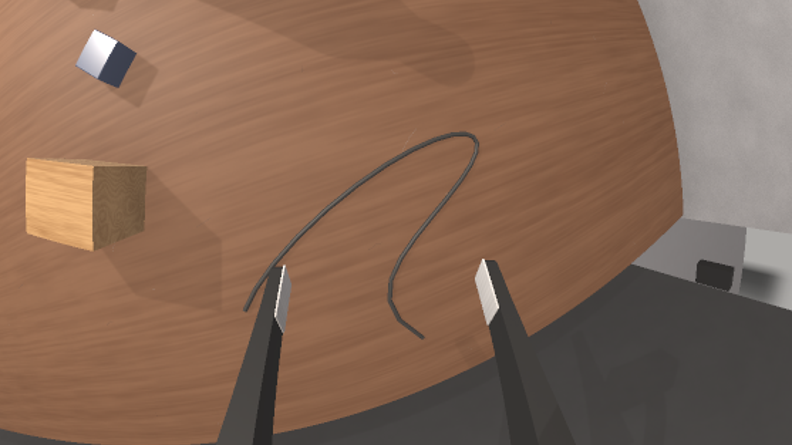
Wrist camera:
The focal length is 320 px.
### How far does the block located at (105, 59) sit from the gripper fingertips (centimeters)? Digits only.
22.2

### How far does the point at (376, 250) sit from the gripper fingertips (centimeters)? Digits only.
11.3

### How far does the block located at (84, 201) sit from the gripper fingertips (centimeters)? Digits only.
16.3

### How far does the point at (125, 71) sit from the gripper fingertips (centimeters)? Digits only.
23.1

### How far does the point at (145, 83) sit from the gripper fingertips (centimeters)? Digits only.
21.4

